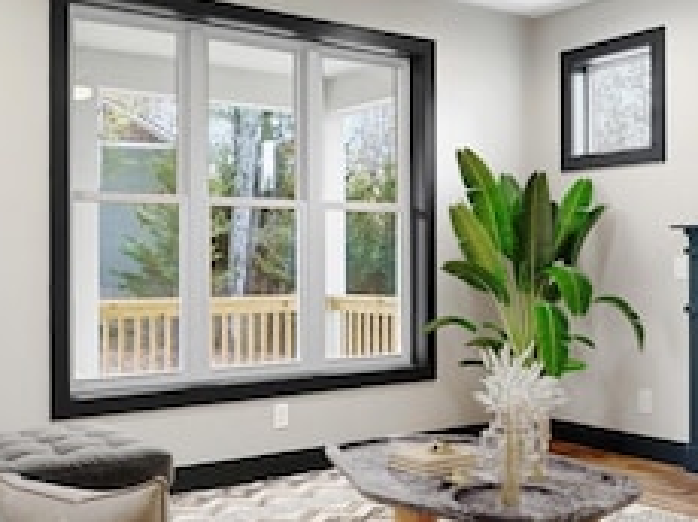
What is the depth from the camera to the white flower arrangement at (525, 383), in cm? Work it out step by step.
Edge pixels: (476, 393), (563, 393)
Actual size across the view ≈ 26.9 cm
Size in the image = 563 − 476 = 87 px
Focal length ≈ 940 px
Distance from the camera = focal length × actual size ÷ size in the image = 940 × 26.9 ÷ 87 = 290.6 cm
